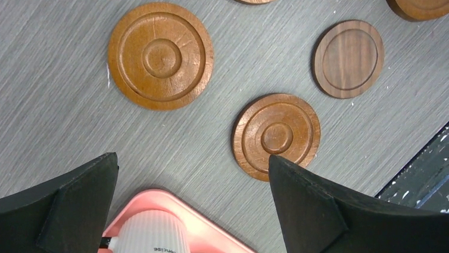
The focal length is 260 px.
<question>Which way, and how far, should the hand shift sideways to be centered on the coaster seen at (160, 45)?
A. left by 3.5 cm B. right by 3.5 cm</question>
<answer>A</answer>
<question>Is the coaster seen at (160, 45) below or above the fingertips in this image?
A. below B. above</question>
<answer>B</answer>
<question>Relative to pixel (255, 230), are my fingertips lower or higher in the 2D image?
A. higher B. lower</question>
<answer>A</answer>
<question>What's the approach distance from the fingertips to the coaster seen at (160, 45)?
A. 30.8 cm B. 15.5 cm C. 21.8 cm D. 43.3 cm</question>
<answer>B</answer>
